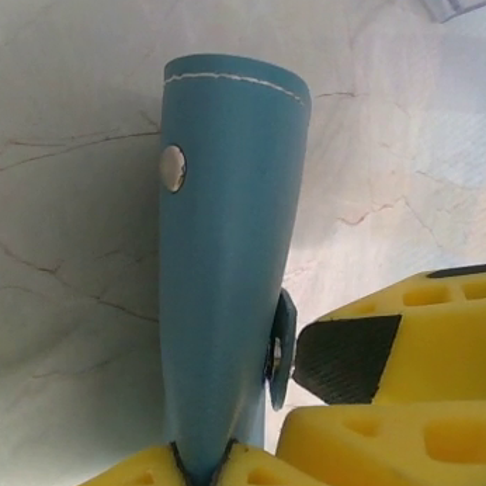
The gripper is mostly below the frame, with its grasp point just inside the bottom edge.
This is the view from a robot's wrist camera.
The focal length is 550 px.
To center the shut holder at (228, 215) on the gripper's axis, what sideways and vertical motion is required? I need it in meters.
right: 0.003m and up: 0.045m
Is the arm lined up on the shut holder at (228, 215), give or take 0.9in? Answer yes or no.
no
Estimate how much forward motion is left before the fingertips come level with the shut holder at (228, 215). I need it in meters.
0.006m
